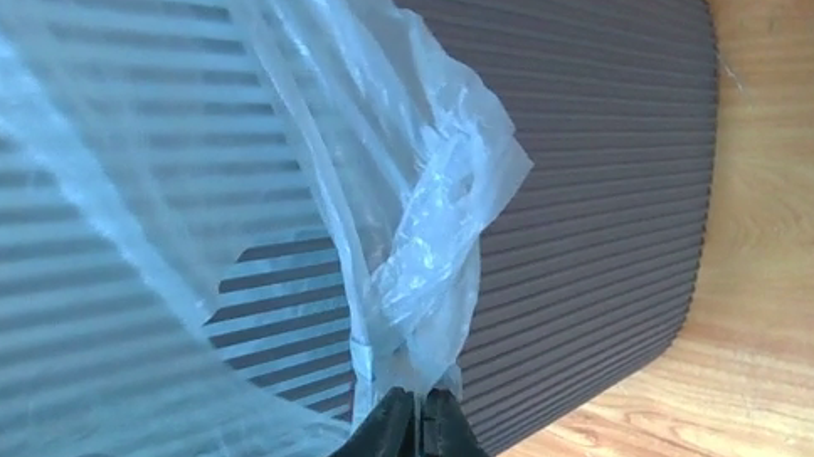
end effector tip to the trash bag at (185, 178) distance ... 6.3 cm
